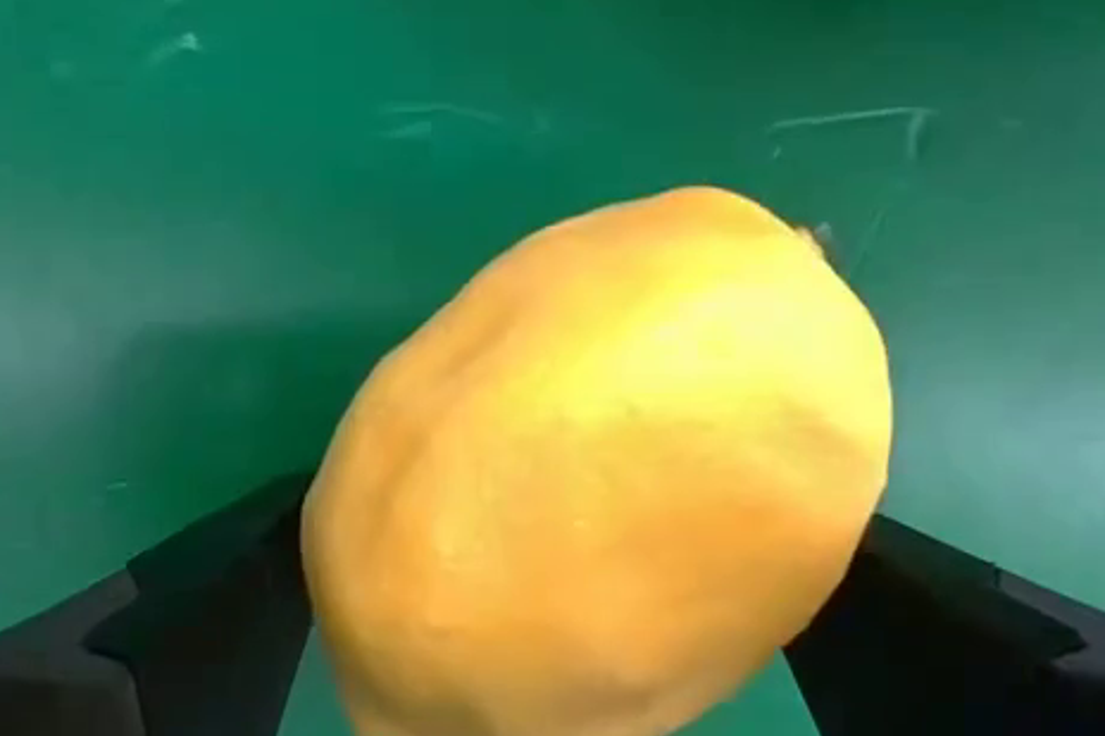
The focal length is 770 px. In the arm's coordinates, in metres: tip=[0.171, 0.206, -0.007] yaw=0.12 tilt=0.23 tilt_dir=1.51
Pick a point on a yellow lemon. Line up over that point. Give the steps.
Yellow lemon: at (598, 477)
Spot straight below the gripper: (545, 510)
Gap right in the image ~ 0.000 m
Gap up in the image ~ 0.015 m
Image right, in the arm's axes = (cos(yaw), sin(yaw)) = (cos(0.12), sin(0.12)) = (0.993, 0.120)
Image up, in the arm's axes = (-sin(yaw), cos(yaw)) = (-0.120, 0.993)
Move = gap right * image right + gap up * image up = 0.000 * (0.993, 0.120) + 0.015 * (-0.120, 0.993) = (-0.002, 0.015) m
New position = tip + move = (0.171, 0.206) + (-0.002, 0.015) = (0.169, 0.221) m
Length of the move = sqrt((-0.002)**2 + 0.015**2) = 0.015 m
Already lined up (within 0.02 m)? 0.015 < 0.02, so yes
